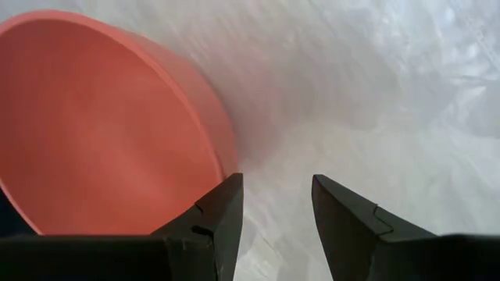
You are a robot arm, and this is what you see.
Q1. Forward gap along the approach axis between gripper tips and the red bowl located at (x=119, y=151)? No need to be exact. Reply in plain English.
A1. Looking down the gripper's axis, the fingertips are behind the red bowl located at (x=119, y=151) by 3 in.

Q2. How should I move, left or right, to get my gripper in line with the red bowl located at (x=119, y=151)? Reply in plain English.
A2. Horizontally, the red bowl located at (x=119, y=151) is offset from the gripper to the left.

